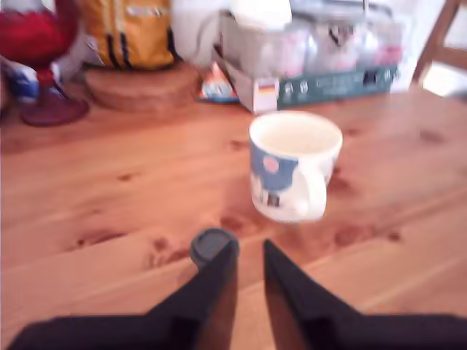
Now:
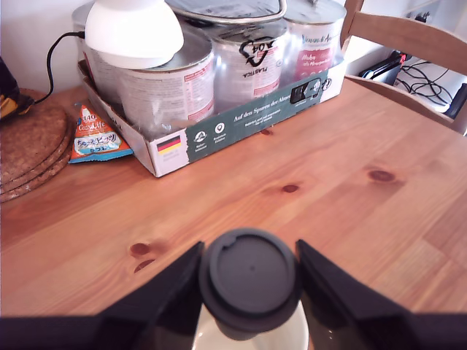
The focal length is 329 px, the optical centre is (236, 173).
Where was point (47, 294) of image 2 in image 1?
[177, 152]
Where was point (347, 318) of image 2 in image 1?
on the gripper
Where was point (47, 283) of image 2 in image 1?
[178, 148]
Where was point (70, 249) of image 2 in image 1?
[193, 137]
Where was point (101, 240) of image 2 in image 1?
[212, 137]
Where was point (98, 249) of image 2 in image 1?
[210, 140]
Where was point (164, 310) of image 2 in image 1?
on the gripper
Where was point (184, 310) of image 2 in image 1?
on the gripper
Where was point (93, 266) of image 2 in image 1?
[206, 146]
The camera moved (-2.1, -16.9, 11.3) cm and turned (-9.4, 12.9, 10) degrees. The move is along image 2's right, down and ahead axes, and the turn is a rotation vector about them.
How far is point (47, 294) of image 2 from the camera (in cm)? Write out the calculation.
Match in image 1: (177, 152)
Lens distortion: small
Without the rotation = (177, 152) rotated by (9.4, -12.9, -10) degrees = (86, 112)
Parallax in y = 112 - 294 = -182 px
Pixels from centre = 112 - 173 = -61 px
Depth = (focal length × move down - pixels from centre × move ahead) / parallax = (329 × (-16.9) - (-61) × 11.3) / (-182) = (-5560.1 - (-689.3)) / (-182) = -4870.8 / (-182) = 26.8 cm
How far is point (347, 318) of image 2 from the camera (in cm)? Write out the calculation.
Match in image 1: it moves with the camera, so can't triangulate
Estimated depth ≈ 8.0 cm
